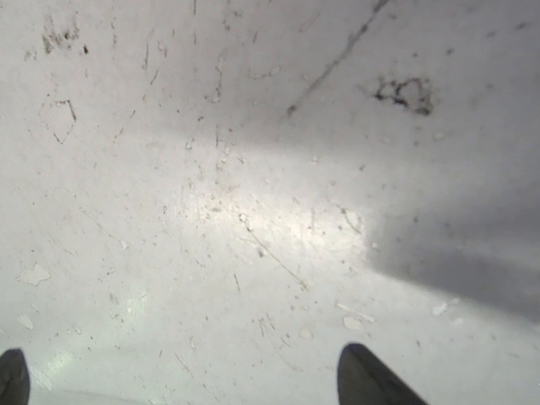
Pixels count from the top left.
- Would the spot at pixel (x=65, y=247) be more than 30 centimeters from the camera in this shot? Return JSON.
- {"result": false}
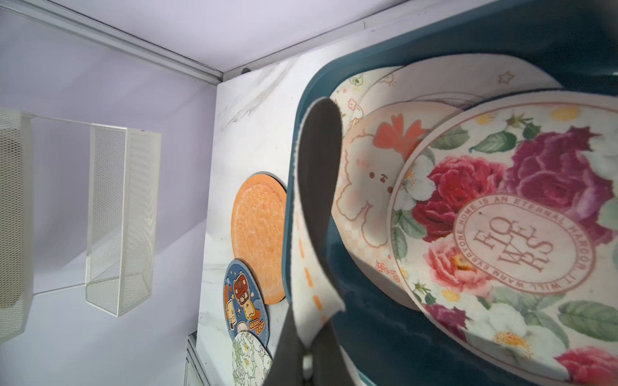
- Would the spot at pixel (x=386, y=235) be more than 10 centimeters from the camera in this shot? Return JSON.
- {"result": true}
